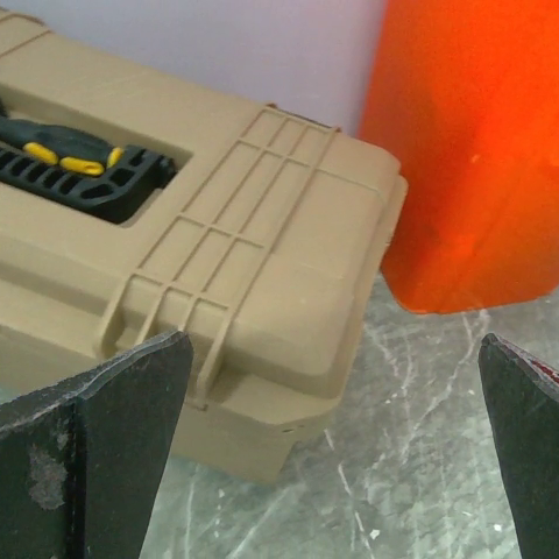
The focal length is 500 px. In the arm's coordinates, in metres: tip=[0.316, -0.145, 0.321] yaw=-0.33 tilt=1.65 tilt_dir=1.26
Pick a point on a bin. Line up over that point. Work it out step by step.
Bin: at (542, 104)
Where the gripper would land: (289, 464)
Gap right in the picture: about 0.145 m
Gap up in the picture: about 0.250 m
Picture right, in the arm's axes = (cos(yaw), sin(yaw)) = (cos(-0.33), sin(-0.33)) = (0.946, -0.324)
Picture up, in the arm's axes = (-sin(yaw), cos(yaw)) = (0.324, 0.946)
Move = gap right * picture right + gap up * picture up = 0.145 * (0.946, -0.324) + 0.250 * (0.324, 0.946) = (0.218, 0.190) m
Target = tip + move = (0.316, -0.145) + (0.218, 0.190) = (0.534, 0.045) m
Length of the move = sqrt(0.218^2 + 0.190^2) = 0.289 m
Already lined up (within 0.02 m)? 0.289 >= 0.02, so no
